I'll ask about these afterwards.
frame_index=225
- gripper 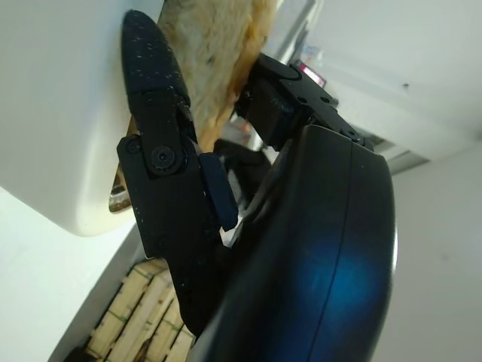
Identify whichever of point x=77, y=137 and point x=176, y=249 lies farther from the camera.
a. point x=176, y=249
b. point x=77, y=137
b
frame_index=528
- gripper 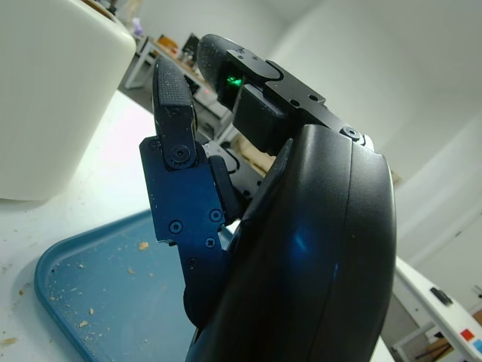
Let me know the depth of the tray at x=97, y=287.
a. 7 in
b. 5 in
a
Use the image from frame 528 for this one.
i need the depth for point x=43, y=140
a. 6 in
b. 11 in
a
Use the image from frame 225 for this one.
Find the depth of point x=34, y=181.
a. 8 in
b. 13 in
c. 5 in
c
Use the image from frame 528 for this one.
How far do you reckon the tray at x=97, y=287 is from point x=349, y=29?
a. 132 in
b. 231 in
a
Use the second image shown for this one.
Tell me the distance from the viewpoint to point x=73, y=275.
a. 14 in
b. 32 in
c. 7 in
c
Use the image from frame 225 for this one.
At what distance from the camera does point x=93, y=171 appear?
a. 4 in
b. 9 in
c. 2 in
a
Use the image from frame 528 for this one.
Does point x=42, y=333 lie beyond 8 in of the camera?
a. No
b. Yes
a
